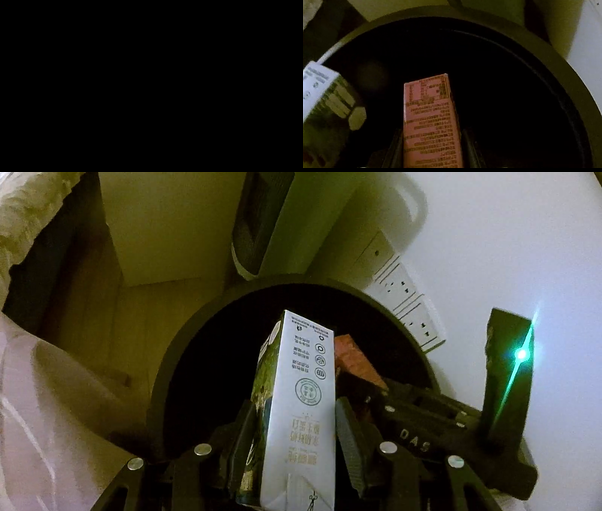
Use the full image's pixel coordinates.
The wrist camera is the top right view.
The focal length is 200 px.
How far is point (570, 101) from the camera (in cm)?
8.3
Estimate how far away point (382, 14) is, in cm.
65.6
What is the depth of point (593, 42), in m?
0.24
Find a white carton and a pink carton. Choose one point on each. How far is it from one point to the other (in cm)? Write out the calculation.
White carton: pixel (313, 118), depth ≈ 10.9 cm
Pink carton: pixel (433, 140), depth ≈ 10.2 cm
Offset in the image plane ≈ 7.5 cm
Depth offset = 10.9 − 10.2 = 0.7 cm
Total distance = √(offset in the image plane² + depth offset²) = √(7.5² + 0.7²) = 7.5 cm
